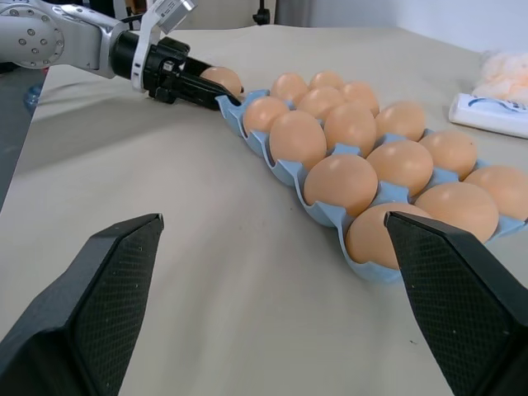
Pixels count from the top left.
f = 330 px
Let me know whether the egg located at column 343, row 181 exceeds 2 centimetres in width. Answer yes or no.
Yes.
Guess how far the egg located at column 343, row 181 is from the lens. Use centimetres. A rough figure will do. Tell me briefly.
The z-distance from the camera to the egg located at column 343, row 181 is 20 centimetres.
